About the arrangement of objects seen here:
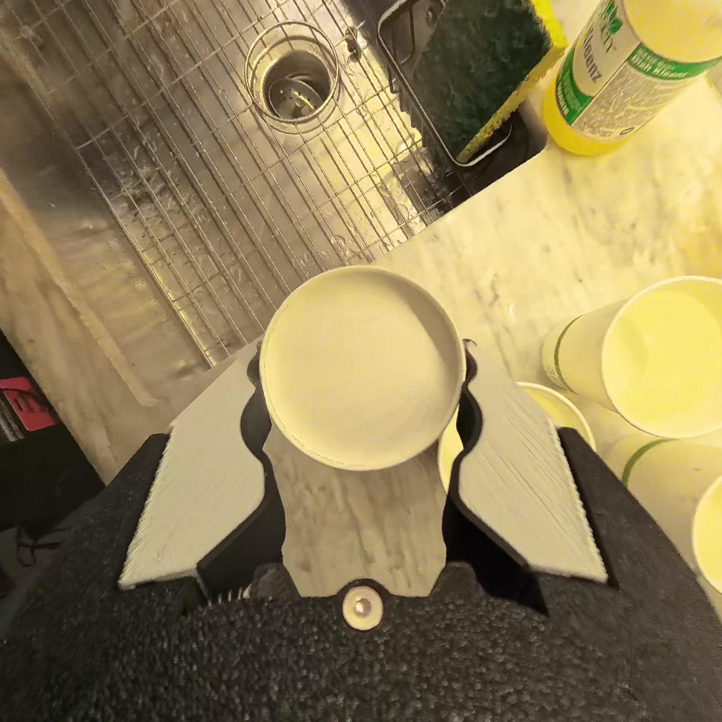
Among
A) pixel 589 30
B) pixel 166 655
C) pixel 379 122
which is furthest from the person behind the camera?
pixel 379 122

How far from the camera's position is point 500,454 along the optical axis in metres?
0.081

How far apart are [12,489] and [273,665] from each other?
44.1 centimetres

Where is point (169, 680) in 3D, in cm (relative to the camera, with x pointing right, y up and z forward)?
(-2.4, -4.0, 4.3)

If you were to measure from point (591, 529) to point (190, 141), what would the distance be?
604 mm

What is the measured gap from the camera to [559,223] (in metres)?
0.300

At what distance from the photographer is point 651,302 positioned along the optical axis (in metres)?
0.205

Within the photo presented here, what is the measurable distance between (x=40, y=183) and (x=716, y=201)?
29.21 inches

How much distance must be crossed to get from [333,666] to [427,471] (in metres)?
0.284

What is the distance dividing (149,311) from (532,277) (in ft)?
1.550

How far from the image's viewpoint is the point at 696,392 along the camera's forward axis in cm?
20.5

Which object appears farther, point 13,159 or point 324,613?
point 13,159

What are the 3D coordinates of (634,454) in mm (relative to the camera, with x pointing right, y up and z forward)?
(212, -74, 268)

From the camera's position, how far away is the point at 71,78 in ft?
1.631

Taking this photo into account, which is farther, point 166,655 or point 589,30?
point 589,30

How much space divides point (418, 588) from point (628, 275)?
32.9 cm

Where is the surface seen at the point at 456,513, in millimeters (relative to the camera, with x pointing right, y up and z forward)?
(19, -31, 70)

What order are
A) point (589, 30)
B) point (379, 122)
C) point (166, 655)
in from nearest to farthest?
point (166, 655)
point (589, 30)
point (379, 122)

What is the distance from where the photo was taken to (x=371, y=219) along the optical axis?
19.02 inches

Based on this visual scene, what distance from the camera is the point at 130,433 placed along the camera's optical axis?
33.2cm

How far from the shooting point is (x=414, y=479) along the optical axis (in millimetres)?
315

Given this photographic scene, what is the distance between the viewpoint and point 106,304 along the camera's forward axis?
0.488m
